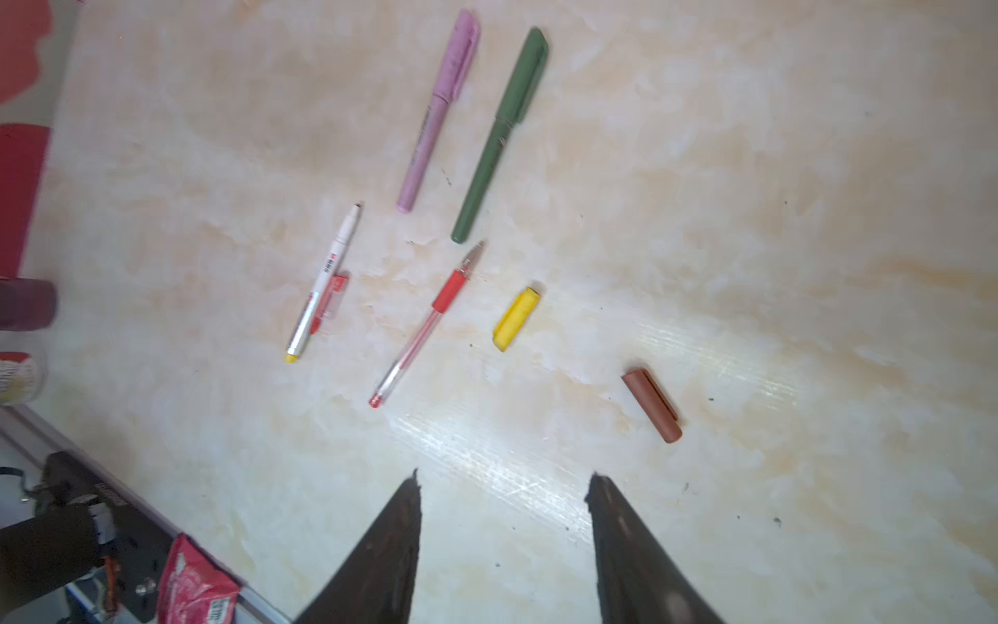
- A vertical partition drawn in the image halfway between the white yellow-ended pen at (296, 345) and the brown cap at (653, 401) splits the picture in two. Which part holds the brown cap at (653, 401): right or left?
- Right
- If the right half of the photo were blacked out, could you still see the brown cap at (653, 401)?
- No
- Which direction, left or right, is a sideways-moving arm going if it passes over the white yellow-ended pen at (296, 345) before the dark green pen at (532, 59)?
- Right
